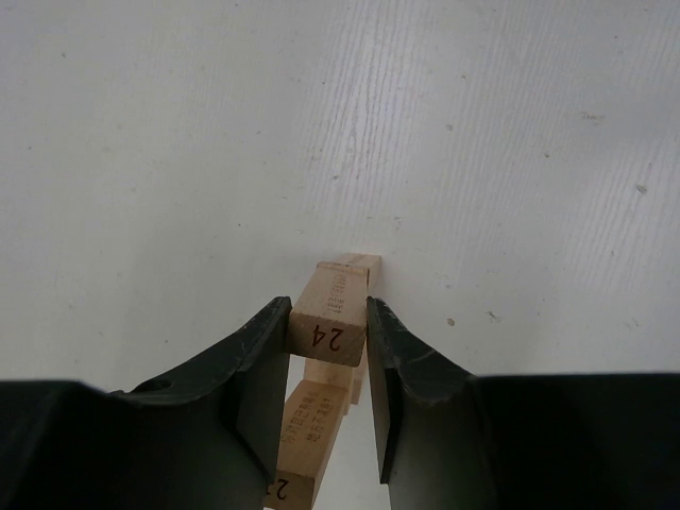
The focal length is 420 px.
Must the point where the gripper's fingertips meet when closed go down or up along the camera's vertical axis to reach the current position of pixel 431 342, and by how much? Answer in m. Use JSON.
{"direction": "down", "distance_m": 0.040}

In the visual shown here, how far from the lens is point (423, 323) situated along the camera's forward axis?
28.5 centimetres

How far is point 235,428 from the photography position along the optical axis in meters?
0.07

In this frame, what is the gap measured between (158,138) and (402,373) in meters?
0.29

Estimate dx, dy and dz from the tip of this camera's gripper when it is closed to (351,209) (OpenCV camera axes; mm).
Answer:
(11, -51, 136)

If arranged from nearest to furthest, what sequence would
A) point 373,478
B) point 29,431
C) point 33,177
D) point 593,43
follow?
point 29,431
point 593,43
point 373,478
point 33,177

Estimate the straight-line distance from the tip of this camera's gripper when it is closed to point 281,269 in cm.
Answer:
15.4

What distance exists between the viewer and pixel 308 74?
0.28m

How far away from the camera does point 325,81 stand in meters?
0.28

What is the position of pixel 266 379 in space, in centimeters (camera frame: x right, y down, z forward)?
(-1.8, 2.8, 9.9)

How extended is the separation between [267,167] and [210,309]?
0.371 feet

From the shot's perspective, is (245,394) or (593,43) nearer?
(245,394)

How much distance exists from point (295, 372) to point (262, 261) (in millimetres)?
83

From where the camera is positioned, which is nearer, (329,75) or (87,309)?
(329,75)

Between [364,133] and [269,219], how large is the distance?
0.292 feet

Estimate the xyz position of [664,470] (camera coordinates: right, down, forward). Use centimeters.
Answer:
(2.3, 1.5, 3.0)

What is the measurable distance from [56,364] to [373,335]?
1.110 feet

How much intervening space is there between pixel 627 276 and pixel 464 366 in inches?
4.62

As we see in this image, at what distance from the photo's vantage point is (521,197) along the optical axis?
267 mm

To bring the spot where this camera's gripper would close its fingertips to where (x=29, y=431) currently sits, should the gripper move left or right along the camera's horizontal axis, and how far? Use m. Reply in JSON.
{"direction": "left", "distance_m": 0.019}

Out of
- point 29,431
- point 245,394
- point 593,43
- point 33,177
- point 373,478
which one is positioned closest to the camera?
point 29,431

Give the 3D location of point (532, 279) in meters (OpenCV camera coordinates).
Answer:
(0.124, 0.012, 0.271)

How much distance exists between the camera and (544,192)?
10.41 inches

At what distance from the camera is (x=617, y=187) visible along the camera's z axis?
25.7 cm

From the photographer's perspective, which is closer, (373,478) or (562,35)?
(562,35)

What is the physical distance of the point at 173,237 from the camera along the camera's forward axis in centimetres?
30.9

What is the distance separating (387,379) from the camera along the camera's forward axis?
75 millimetres
